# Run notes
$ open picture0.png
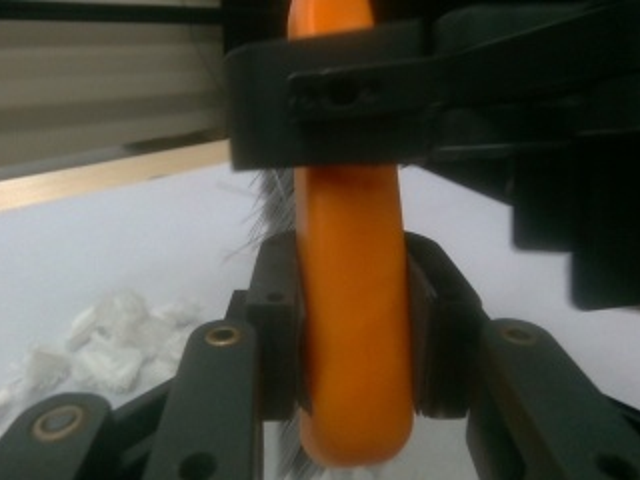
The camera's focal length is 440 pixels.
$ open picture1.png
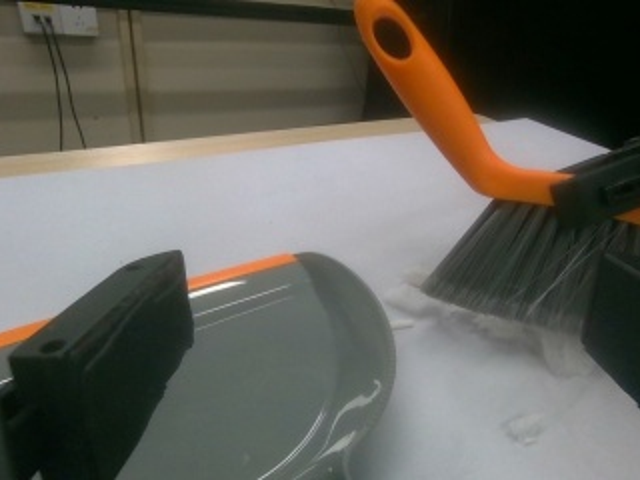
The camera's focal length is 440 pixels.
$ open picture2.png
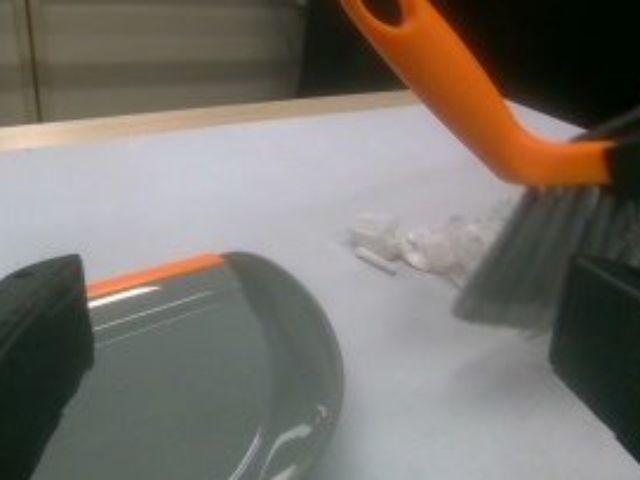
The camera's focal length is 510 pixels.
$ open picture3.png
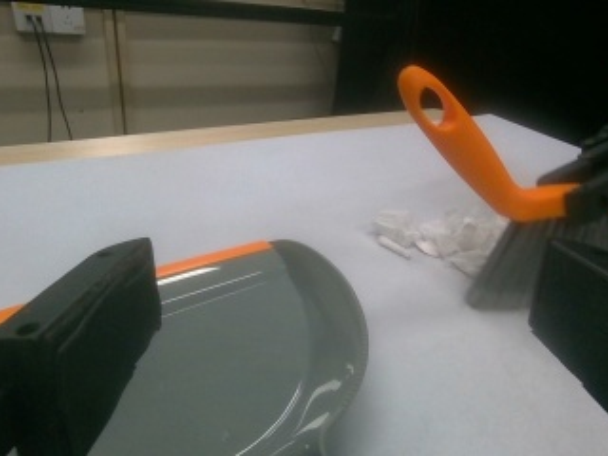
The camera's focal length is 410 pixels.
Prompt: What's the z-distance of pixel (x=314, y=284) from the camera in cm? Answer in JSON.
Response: {"answer_cm": 24}

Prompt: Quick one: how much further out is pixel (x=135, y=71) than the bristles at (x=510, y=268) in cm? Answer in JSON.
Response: {"answer_cm": 109}

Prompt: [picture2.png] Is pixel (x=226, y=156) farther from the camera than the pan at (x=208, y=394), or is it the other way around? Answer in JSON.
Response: {"answer": "pixel (x=226, y=156)"}

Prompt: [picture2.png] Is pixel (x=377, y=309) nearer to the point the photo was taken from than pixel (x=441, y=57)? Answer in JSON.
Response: {"answer": false}

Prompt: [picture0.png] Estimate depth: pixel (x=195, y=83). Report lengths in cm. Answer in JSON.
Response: {"answer_cm": 156}

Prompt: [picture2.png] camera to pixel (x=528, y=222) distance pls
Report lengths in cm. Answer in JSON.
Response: {"answer_cm": 22}

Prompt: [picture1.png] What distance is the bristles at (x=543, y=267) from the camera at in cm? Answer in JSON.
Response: {"answer_cm": 20}

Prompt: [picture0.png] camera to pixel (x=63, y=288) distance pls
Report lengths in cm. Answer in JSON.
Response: {"answer_cm": 26}

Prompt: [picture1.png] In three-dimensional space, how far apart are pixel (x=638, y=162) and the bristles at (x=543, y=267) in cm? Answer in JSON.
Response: {"answer_cm": 6}

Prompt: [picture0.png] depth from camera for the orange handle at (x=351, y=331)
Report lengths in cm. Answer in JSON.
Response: {"answer_cm": 8}

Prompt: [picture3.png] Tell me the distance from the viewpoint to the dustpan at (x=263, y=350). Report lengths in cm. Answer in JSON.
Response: {"answer_cm": 21}

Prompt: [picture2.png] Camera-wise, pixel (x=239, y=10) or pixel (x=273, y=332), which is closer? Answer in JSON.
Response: {"answer": "pixel (x=273, y=332)"}

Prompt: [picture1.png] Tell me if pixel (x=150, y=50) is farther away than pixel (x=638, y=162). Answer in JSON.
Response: {"answer": true}

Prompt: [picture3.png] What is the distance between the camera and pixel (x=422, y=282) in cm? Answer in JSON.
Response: {"answer_cm": 28}

